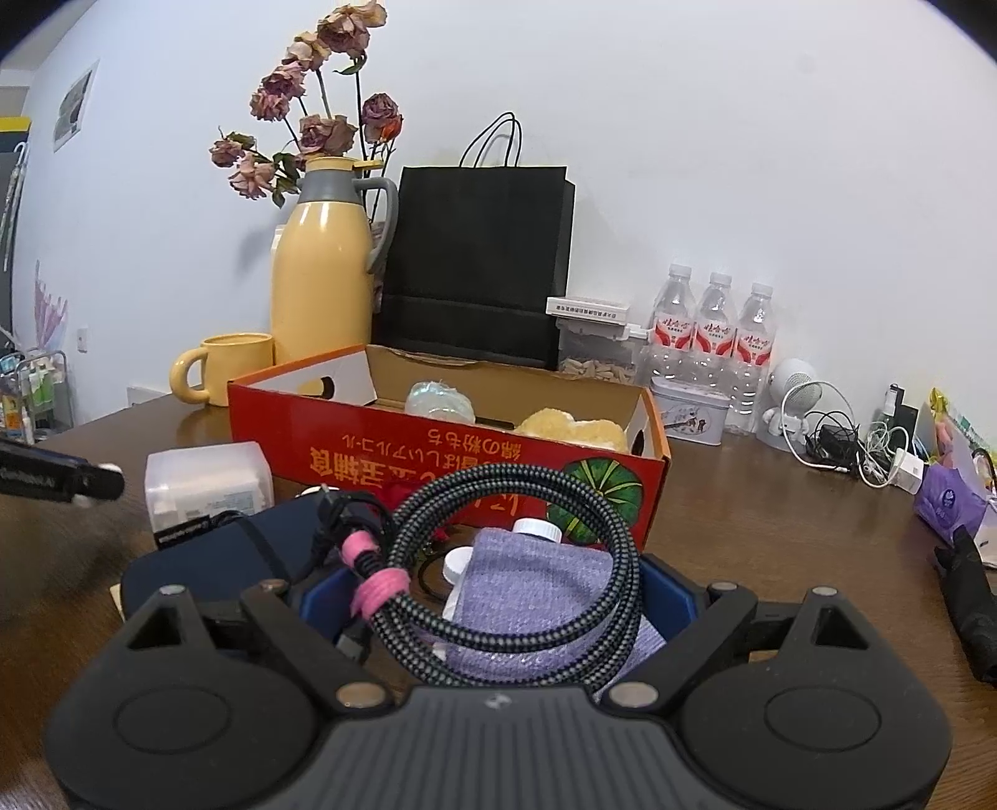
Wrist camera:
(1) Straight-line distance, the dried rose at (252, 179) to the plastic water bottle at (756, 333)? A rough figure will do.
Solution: Straight line: 77 centimetres.
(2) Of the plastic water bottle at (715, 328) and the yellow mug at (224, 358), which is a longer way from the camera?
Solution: The plastic water bottle, it's more distant.
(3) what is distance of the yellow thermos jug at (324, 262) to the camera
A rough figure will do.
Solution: Depth: 51 centimetres.
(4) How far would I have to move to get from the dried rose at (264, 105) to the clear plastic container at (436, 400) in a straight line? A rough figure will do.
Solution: Roughly 60 centimetres.
